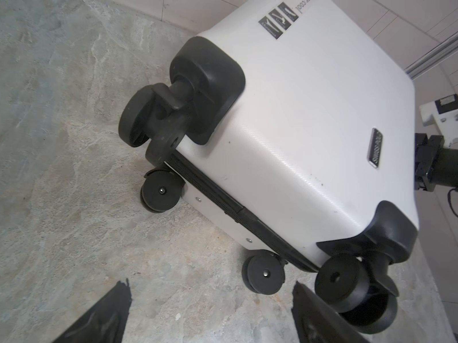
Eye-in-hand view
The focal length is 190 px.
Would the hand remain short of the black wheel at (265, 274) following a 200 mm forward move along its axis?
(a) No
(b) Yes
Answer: (a)
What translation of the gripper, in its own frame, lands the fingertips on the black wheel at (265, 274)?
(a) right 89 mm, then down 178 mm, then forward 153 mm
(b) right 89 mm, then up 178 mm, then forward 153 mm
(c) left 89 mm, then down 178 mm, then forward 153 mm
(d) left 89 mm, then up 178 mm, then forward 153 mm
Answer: (a)
